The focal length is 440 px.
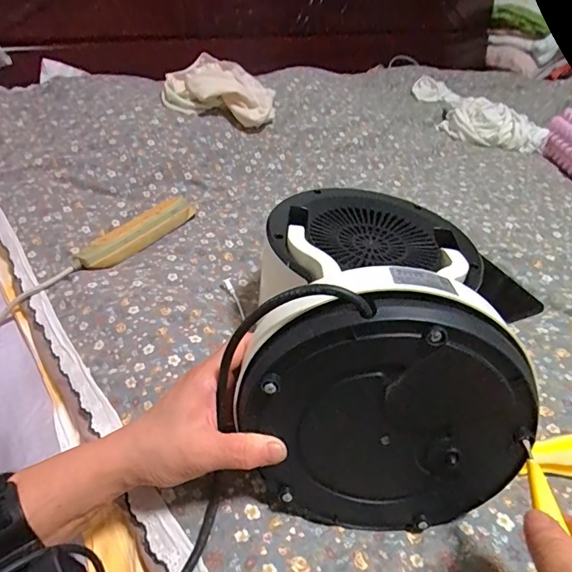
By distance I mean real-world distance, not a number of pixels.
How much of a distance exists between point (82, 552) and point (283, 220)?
0.30m

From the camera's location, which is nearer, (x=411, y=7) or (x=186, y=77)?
(x=186, y=77)

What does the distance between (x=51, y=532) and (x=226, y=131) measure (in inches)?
26.94

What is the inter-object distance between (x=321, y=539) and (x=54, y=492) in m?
0.19

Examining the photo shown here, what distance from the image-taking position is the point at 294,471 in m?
0.31

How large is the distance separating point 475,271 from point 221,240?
354 millimetres

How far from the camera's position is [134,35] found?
990 millimetres

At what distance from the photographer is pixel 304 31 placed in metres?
1.25

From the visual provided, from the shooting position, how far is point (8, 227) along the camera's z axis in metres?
0.63

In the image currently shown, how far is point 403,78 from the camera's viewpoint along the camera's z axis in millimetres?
1324

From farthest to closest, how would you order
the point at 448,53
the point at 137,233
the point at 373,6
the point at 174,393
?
1. the point at 448,53
2. the point at 373,6
3. the point at 137,233
4. the point at 174,393

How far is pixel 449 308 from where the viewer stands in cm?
25.5

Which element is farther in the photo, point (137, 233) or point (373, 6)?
point (373, 6)

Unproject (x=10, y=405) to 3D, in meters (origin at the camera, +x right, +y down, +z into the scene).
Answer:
(-0.314, 0.136, 0.497)

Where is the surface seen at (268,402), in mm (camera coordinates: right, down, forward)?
(-11, 74, 276)

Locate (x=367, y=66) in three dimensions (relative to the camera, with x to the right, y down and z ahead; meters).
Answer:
(0.293, -0.789, 1.569)

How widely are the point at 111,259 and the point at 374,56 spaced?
138.7 cm

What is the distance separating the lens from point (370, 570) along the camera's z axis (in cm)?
30.1

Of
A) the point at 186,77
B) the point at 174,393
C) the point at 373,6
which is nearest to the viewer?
the point at 174,393

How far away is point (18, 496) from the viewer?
0.28m

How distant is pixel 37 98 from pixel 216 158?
40.5 cm

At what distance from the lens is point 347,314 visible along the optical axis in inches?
9.89

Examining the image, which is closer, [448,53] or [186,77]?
[186,77]
